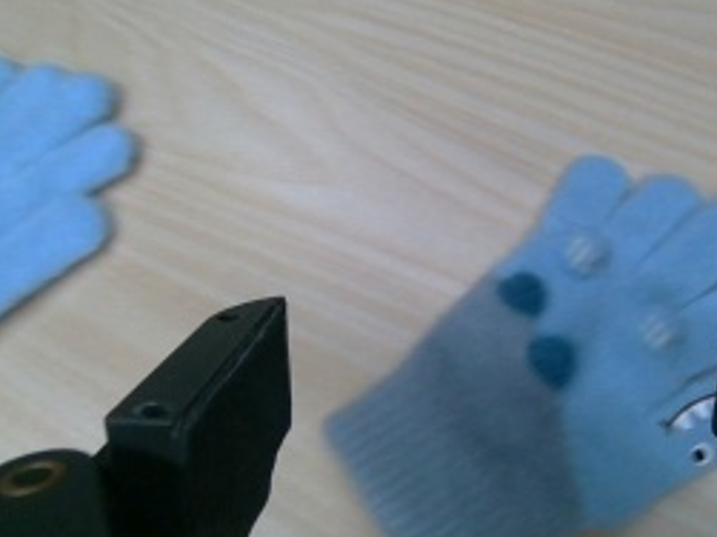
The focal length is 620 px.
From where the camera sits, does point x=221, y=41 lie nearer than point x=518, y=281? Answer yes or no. No.
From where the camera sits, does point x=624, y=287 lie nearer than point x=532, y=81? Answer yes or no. Yes.
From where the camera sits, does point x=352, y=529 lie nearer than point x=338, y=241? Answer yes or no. Yes.
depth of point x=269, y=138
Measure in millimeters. 209 mm.
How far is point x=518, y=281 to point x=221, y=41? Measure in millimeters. 139 mm.
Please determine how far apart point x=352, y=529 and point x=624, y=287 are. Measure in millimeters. 96 mm.
